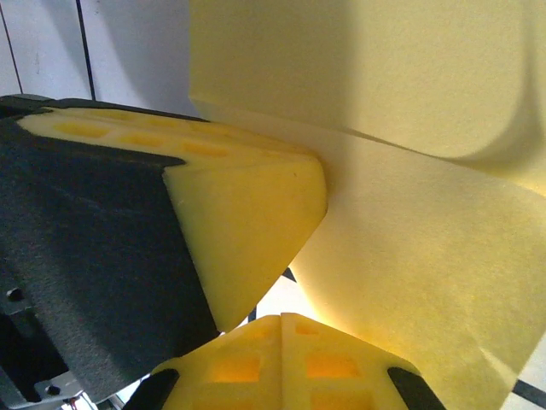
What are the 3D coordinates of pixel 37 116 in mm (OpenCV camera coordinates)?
(-47, -18, 67)

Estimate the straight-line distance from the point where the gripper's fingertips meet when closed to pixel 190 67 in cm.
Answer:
8.5

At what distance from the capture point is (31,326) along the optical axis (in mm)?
73

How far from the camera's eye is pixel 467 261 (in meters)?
0.070

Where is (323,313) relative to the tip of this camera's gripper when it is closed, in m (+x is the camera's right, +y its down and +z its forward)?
(0.013, -0.003, 0.007)

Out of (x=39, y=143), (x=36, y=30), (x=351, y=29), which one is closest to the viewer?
(x=39, y=143)

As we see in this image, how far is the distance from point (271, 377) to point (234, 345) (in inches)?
0.58

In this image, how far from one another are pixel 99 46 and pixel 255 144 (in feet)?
0.331

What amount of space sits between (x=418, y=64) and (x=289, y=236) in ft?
0.139

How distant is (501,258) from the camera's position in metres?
0.065

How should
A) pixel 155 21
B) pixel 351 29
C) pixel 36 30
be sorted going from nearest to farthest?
pixel 351 29 → pixel 155 21 → pixel 36 30

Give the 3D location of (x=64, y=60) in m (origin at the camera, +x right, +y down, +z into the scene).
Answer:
(-0.101, -0.072, 0.161)

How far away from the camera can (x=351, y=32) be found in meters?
0.071

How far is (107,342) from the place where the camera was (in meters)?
0.062

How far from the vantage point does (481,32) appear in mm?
57

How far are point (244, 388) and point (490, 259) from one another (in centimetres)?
5.3

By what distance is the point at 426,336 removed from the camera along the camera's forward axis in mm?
81

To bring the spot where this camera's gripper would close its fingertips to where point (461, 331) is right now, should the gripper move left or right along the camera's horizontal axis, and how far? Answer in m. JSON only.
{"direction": "right", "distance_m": 0.040}

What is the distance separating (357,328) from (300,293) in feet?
0.064

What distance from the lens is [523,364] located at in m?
0.068

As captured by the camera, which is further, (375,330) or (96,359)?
(375,330)

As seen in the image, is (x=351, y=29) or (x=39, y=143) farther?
(x=351, y=29)

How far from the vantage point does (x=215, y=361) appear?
0.230 ft

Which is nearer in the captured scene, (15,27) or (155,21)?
(155,21)

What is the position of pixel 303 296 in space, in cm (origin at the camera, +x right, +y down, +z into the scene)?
(0.9, 2.7, 10.4)

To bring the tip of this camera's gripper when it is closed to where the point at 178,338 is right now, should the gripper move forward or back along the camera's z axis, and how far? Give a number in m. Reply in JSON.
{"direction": "back", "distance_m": 0.029}
